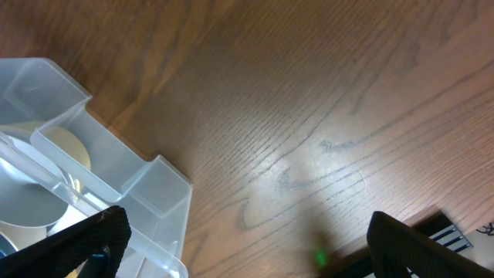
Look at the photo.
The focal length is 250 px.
The gap from the gripper tips to the container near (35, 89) is around 32.0 centimeters.
